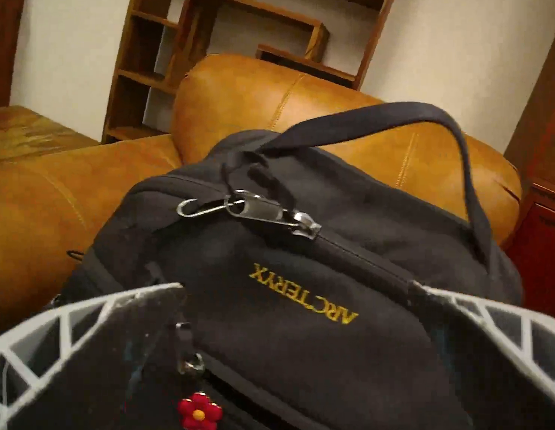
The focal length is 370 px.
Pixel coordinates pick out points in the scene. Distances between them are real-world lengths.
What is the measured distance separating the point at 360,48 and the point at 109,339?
1793mm

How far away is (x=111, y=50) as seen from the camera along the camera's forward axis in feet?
6.327

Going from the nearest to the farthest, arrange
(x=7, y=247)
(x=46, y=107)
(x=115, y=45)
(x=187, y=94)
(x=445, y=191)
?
(x=7, y=247) < (x=445, y=191) < (x=187, y=94) < (x=115, y=45) < (x=46, y=107)

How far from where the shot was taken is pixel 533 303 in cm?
138.6

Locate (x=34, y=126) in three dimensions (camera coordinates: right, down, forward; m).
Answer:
(-0.871, -0.308, 1.225)

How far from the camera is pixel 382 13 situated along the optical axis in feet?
4.306

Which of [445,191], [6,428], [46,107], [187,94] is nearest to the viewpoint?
[6,428]

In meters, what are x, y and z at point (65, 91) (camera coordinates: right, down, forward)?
(-1.290, -0.738, 2.082)

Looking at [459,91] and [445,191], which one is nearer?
[445,191]

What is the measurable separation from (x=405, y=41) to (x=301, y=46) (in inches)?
19.38

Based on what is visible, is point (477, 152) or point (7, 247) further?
point (477, 152)

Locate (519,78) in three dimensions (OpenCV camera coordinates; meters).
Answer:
(1.095, -0.611, 1.474)

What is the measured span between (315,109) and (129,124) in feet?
4.917

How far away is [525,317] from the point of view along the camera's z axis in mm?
75

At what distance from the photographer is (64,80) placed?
2.063m

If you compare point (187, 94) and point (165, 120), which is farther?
point (165, 120)

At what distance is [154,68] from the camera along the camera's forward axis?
192.1 cm

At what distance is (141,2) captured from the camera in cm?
157.6

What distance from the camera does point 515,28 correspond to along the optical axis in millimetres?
1413

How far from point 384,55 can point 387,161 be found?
1.119m

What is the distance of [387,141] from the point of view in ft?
2.398

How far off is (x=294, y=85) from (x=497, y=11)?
128.1cm
